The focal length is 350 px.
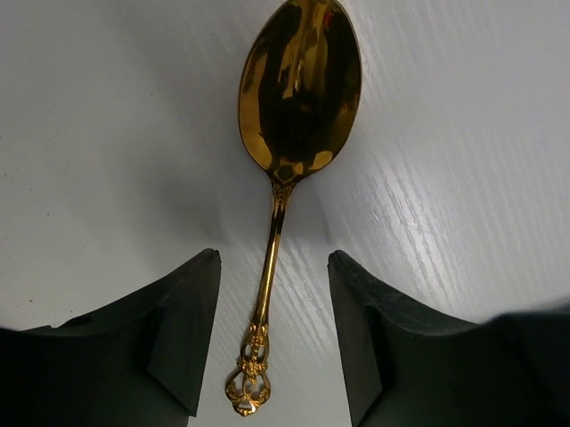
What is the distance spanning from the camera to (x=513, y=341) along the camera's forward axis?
3.5 cm

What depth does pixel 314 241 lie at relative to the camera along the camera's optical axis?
15.3cm

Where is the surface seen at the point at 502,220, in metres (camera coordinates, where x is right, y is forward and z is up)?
(0.092, 0.147, -0.001)

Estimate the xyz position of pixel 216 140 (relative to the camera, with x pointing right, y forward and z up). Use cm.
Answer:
(-2.8, 13.7, 3.0)

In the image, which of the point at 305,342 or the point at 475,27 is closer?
the point at 475,27

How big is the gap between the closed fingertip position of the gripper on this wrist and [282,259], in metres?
0.008

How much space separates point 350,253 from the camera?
0.155m

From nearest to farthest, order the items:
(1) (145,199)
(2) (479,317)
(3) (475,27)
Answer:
(3) (475,27) → (1) (145,199) → (2) (479,317)

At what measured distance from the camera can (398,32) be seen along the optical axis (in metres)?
0.120

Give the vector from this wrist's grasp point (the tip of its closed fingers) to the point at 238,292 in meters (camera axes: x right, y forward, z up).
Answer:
(-0.017, 0.015, -0.019)

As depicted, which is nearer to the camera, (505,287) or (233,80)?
(233,80)

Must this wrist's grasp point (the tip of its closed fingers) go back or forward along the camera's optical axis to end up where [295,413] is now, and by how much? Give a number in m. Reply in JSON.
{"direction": "forward", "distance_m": 0.046}

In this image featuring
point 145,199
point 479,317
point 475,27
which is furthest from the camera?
point 479,317

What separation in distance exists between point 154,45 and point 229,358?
0.482ft

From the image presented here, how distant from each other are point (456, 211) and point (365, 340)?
8.6 cm

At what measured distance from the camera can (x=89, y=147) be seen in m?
0.138

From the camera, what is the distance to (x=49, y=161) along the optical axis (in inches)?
5.55

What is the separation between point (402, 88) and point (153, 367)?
0.120 meters

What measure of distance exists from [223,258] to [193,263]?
3.2 cm

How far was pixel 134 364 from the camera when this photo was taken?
71mm

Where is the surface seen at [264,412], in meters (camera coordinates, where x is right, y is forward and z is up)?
(-0.013, 0.195, -0.110)

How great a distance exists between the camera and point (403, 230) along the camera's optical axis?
0.150 m

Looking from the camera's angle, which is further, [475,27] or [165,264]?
[165,264]

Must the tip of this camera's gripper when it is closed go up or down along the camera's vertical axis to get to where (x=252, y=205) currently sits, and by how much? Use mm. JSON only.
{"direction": "up", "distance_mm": 22}

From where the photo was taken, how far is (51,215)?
0.494 ft

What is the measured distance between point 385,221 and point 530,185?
0.060 metres

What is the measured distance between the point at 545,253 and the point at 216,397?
7.05 inches
